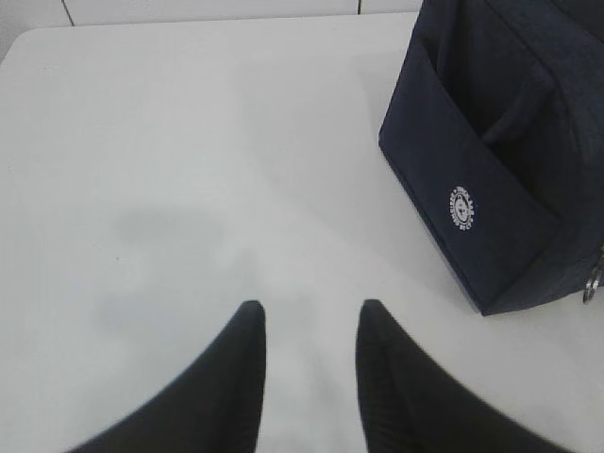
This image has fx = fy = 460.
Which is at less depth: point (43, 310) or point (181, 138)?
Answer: point (43, 310)
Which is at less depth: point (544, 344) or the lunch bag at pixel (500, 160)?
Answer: the lunch bag at pixel (500, 160)
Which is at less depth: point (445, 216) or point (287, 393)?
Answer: point (287, 393)
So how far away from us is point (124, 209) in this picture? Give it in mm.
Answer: 391 millimeters
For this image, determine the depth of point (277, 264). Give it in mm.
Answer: 364 millimeters
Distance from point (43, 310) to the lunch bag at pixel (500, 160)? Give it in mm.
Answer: 323 millimeters
